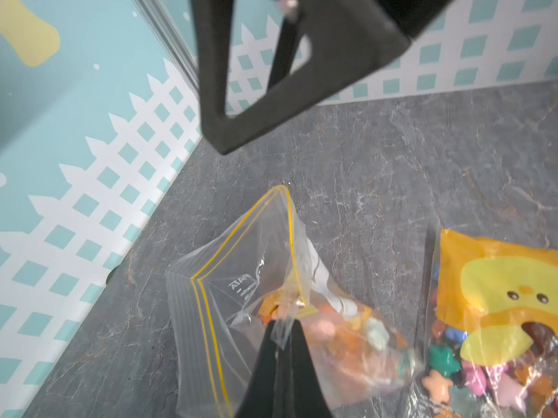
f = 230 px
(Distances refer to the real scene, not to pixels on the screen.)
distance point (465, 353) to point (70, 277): 539 millimeters.
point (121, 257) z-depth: 457 millimeters.
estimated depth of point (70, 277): 403 millimeters.
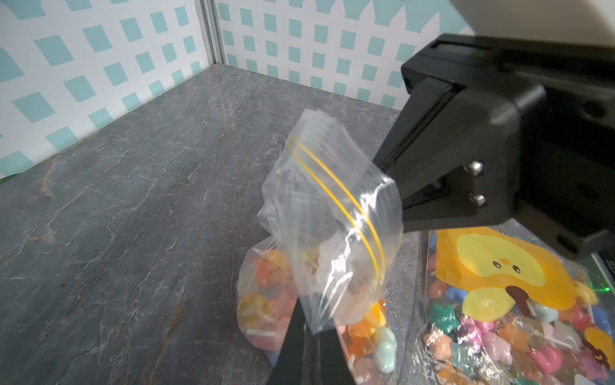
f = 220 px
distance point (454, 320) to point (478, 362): 29 millimeters.
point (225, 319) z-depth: 189 millimeters.
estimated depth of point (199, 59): 531 millimeters.
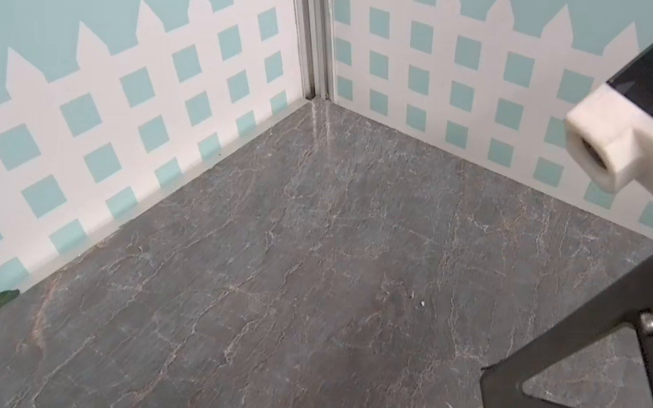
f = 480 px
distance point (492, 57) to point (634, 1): 141 millimeters.
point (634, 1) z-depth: 409 millimeters.
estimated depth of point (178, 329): 398 millimeters.
